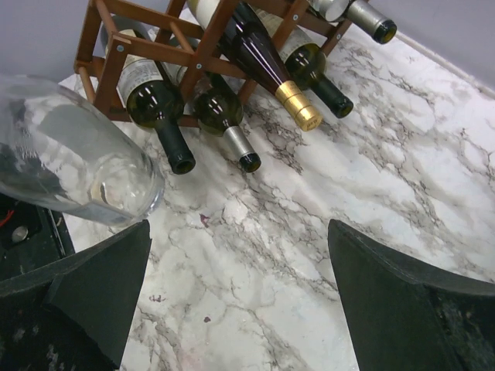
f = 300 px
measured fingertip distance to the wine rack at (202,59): 33.2 centimeters
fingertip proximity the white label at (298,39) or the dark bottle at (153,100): the dark bottle
